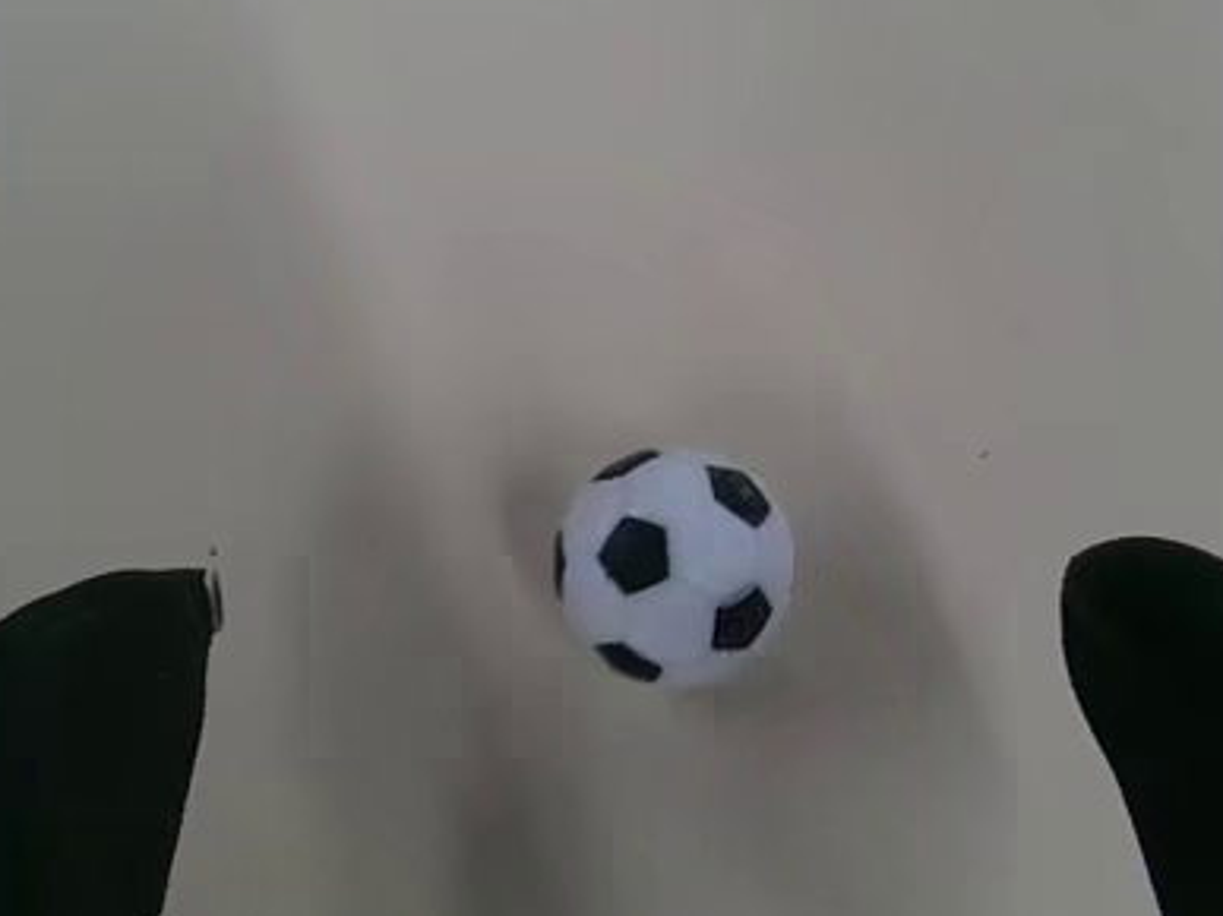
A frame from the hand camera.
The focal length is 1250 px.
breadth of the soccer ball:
2 cm
